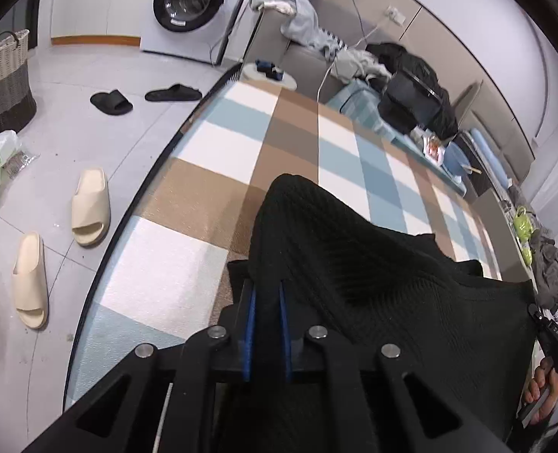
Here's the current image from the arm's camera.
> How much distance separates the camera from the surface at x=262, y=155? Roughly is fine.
23 cm
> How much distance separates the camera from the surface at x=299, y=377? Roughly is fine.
6 cm
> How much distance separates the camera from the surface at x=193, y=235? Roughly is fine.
16 cm
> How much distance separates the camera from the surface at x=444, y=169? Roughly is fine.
90 cm
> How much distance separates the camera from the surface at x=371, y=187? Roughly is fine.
29 cm
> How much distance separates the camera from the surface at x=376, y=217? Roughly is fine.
27 cm
